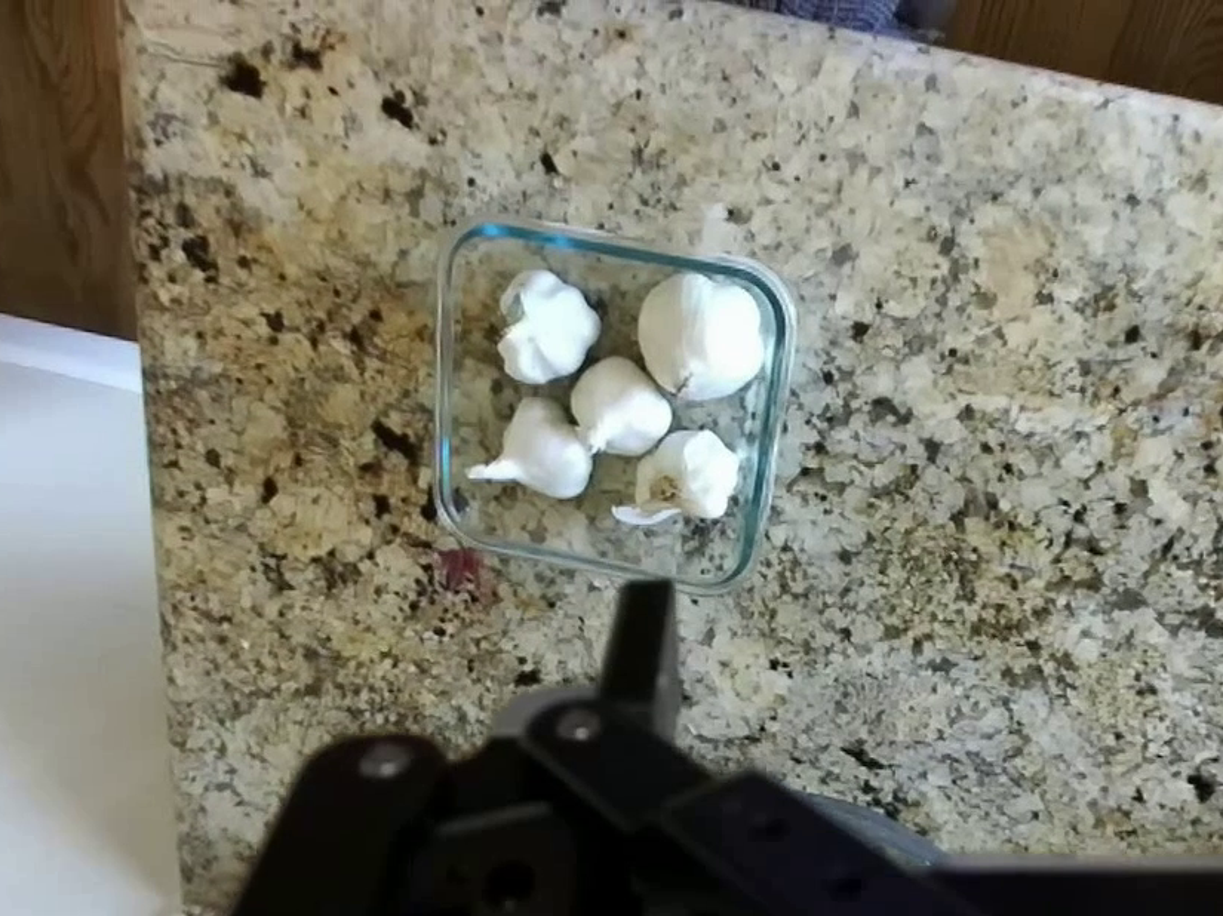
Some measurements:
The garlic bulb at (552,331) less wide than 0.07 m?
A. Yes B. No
A
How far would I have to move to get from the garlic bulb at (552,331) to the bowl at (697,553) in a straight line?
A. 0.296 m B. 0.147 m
B
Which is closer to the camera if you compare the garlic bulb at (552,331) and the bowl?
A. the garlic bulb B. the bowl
A
